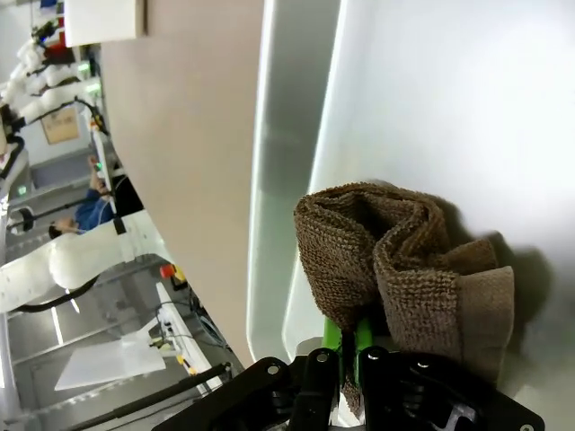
How far away does pixel 279,101 sit from the point where this was shot? Answer in mm. Roughly is fine.

136 mm

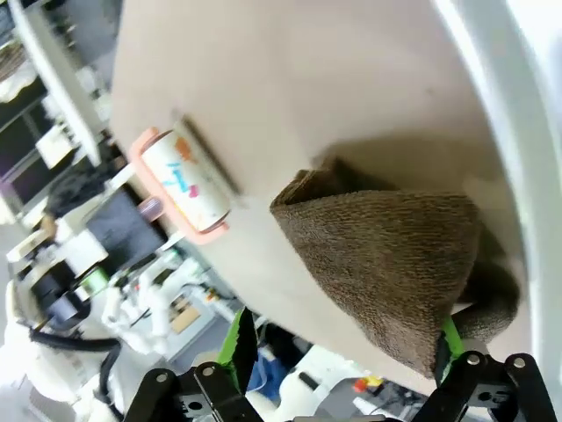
How far away does pixel 36,76 sit from the point where this was shot? Answer in mm. Roughly is fine.

3990 mm

